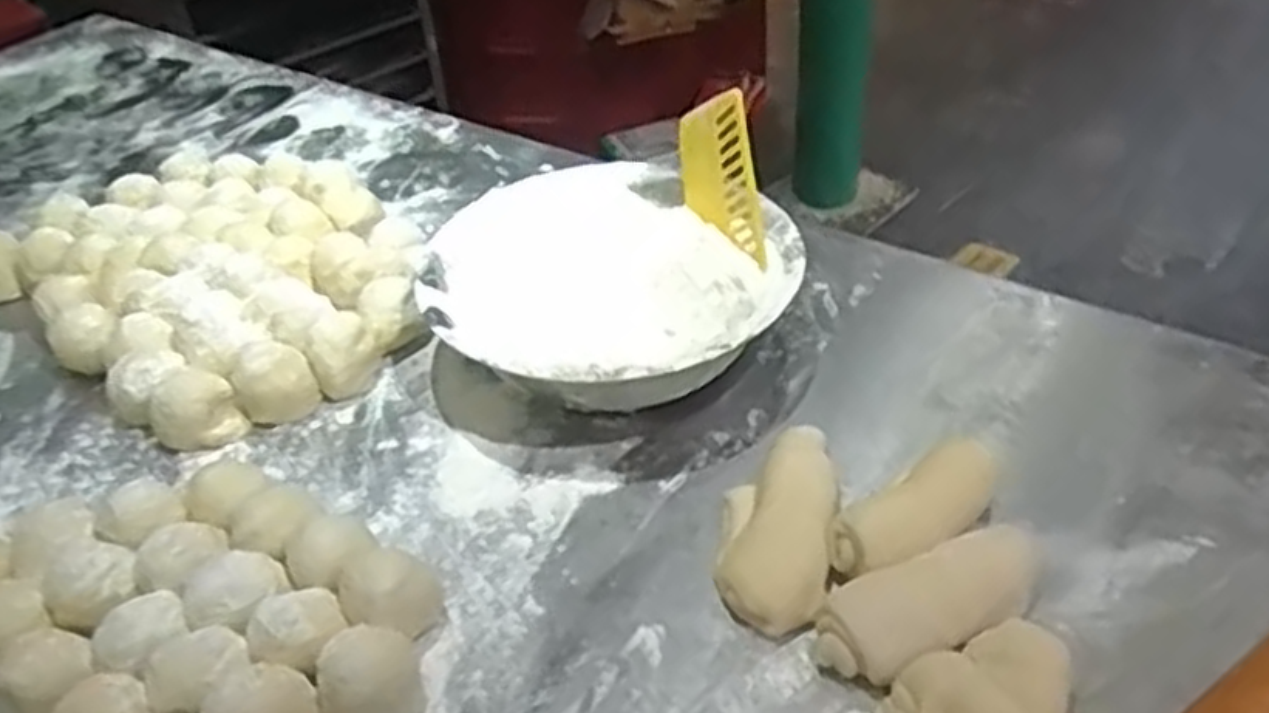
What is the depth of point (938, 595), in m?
0.606
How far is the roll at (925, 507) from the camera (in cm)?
67.9
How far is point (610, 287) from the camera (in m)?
0.779
